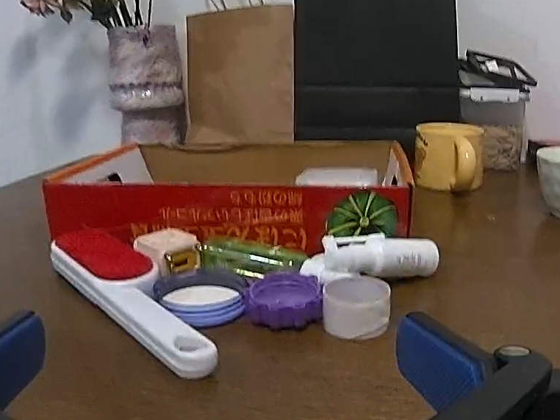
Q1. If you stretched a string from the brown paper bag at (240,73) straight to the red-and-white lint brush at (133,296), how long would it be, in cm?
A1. 61.0

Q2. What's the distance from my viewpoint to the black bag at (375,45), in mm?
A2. 772

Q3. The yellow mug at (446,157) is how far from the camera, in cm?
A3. 64.7

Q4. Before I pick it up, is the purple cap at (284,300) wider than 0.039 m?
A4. Yes.

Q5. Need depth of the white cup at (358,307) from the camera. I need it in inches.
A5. 12.7

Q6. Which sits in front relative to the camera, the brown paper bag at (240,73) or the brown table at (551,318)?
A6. brown table

